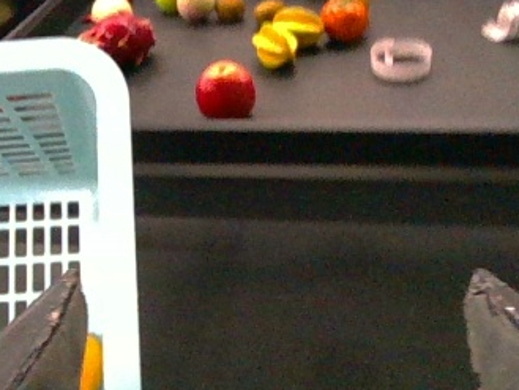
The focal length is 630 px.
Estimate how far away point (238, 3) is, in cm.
132.7
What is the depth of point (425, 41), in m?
1.13
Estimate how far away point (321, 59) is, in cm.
112.9
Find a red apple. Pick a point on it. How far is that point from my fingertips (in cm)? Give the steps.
Where the fingertips would meet: at (261, 286), depth ~ 10.0 cm
Red apple: at (226, 90), depth ~ 96.4 cm
Forward = object depth - fingertip depth = 96.4 - 10.0 = 86.4 cm
Right of the fingertips ~ 1.4 cm
Down from the fingertips ~ -10.5 cm
Straight-line distance = sqrt(forward**2 + right**2 + down**2) = sqrt(86.4**2 + 1.4**2 + (-10.5)**2) = 87.0 cm
